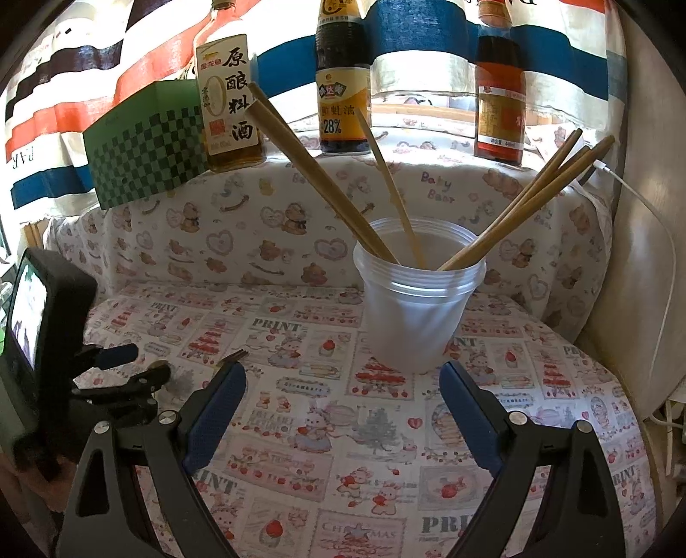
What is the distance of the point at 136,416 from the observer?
116 millimetres

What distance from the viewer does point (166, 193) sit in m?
0.251

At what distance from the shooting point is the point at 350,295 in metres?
0.298

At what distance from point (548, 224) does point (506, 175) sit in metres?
0.076

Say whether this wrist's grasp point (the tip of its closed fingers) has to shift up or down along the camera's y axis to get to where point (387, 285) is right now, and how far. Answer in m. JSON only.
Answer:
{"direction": "up", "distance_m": 0.039}

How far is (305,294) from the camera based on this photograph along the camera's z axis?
0.303 m

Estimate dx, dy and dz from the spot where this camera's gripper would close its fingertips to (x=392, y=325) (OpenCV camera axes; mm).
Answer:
(33, -11, 52)

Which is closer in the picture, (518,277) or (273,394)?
(273,394)

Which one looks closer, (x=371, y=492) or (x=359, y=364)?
(x=371, y=492)

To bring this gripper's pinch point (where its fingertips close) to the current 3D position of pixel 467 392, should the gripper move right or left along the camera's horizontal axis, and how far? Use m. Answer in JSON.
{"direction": "right", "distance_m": 0.044}

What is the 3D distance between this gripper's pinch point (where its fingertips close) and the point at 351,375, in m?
0.087

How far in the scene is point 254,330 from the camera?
25.6 centimetres

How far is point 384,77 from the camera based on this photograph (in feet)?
0.603

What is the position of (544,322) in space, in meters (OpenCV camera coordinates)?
(0.293, 0.048, 0.299)

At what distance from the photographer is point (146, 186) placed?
229 millimetres

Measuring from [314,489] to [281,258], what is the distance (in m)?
0.236

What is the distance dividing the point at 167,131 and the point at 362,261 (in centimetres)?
25.2

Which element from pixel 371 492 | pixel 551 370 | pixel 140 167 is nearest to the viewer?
pixel 371 492

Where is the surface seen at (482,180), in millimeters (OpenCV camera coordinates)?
(135, -106, 215)

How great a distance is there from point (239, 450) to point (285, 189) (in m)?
0.234

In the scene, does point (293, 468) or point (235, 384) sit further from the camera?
point (293, 468)

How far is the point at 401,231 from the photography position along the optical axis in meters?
0.213

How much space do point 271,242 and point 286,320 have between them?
0.088m

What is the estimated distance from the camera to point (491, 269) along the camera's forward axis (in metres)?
0.269

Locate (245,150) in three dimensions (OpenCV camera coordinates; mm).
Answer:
(-107, -152, 243)

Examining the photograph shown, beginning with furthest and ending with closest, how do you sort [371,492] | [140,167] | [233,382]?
[140,167] → [371,492] → [233,382]

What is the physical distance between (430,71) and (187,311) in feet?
1.204
